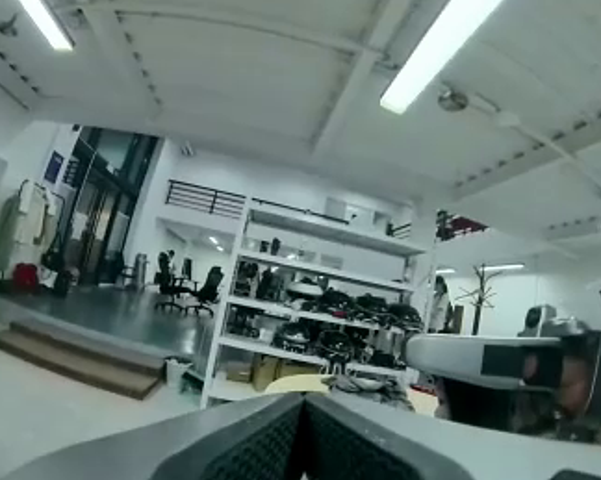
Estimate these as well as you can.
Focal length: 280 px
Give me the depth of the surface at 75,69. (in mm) 2222 millimetres
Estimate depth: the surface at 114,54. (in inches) 71.8 inches
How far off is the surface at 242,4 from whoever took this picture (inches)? 60.8 inches
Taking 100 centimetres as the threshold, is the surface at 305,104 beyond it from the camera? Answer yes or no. Yes
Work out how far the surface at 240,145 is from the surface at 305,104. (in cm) 92.4 centimetres
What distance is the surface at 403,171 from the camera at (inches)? 131.5 inches
